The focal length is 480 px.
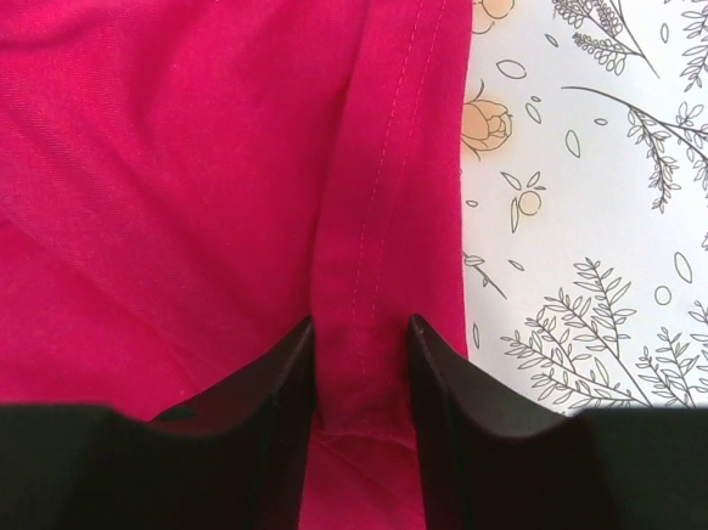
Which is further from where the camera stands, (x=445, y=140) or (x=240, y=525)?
(x=445, y=140)

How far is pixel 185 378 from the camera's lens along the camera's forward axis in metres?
0.16

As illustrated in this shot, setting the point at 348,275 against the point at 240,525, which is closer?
the point at 240,525

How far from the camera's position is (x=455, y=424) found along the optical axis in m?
0.07

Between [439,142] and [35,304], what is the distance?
0.14m

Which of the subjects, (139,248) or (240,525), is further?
(139,248)

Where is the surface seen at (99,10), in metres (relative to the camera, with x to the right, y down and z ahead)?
(-0.066, -0.066, 0.124)

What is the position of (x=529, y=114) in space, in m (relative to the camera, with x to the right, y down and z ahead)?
(0.056, -0.048, 0.149)

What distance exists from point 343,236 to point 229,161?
0.131 feet

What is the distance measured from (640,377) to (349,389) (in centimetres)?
9.9

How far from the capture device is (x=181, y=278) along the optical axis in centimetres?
14.1

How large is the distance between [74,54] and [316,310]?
0.309ft

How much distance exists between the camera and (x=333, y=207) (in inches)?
5.47

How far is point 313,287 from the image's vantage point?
5.57 inches

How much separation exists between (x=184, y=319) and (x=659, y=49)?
0.17 metres

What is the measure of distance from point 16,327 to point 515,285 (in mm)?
160

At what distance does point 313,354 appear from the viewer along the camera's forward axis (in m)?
0.12

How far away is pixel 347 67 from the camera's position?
14.0 centimetres

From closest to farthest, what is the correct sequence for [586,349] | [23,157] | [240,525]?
[240,525] → [23,157] → [586,349]

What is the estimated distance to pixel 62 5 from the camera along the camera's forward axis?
0.12 metres

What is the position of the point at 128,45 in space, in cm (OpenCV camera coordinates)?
(-6.1, -5.9, 12.9)

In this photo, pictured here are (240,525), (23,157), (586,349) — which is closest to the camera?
(240,525)

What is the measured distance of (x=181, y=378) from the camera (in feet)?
0.51
